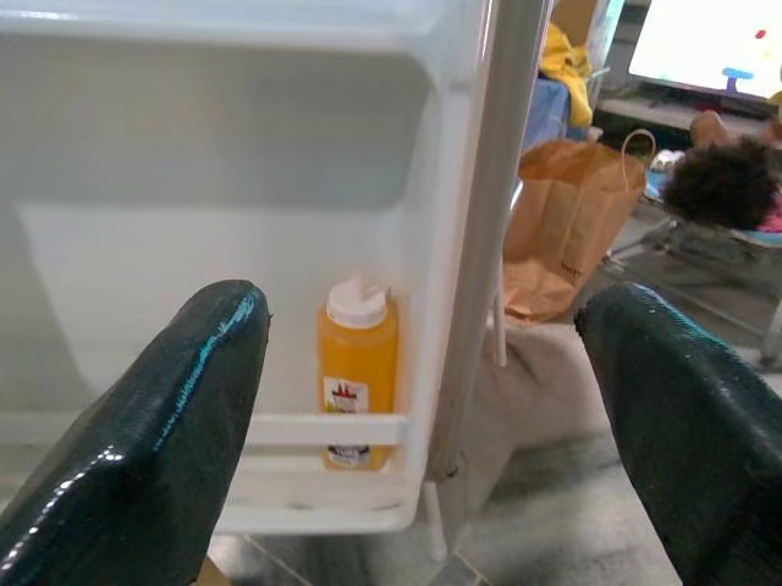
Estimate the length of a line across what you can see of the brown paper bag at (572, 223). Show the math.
True span: about 37.6 cm
Endpoints: (553, 319), (589, 142)
Span in pixels = sqrt((589 - 553)^2 + (319 - 142)^2) = 181 px
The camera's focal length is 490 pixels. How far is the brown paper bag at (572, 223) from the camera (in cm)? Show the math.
Depth = focal length * true span / span in pixels = 490 * 37.6 / 181 = 101.8 cm
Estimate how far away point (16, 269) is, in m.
0.324
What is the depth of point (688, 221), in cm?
102.0
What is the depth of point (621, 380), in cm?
8.7
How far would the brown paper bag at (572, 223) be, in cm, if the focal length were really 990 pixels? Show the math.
Depth = focal length * true span / span in pixels = 990 * 37.6 / 181 = 205.7 cm
